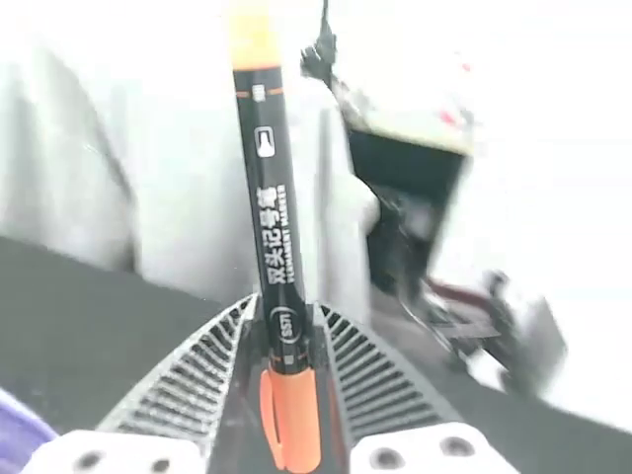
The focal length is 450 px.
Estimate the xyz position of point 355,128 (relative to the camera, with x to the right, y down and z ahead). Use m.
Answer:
(0.152, -0.342, 1.500)

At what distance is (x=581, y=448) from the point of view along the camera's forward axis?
403mm

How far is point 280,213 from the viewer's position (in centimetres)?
11.7

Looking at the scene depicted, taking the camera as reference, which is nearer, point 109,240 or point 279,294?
point 279,294

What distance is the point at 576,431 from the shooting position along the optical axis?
0.418 metres

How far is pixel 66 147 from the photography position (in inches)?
25.54

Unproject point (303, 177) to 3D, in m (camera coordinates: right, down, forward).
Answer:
(-0.010, -0.078, 0.653)

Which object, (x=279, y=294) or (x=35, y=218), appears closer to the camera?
(x=279, y=294)

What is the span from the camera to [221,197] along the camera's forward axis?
659mm

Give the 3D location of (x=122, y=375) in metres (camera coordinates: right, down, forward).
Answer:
(-0.175, 0.135, 0.420)

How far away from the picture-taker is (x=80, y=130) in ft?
2.118

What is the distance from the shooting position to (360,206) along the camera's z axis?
0.692 metres

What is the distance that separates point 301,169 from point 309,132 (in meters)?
0.054

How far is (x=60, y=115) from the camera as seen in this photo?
634 millimetres

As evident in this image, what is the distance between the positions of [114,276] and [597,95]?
1.356 meters

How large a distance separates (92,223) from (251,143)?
664 mm

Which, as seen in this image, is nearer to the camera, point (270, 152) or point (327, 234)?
point (270, 152)

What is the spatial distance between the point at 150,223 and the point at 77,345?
0.259 m

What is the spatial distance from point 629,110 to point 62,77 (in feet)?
4.437

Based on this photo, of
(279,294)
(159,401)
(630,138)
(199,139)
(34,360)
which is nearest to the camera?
(159,401)

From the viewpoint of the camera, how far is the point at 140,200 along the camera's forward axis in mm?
659

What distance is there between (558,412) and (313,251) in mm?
379

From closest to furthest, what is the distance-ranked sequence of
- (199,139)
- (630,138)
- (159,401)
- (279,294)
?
(159,401) → (279,294) → (199,139) → (630,138)
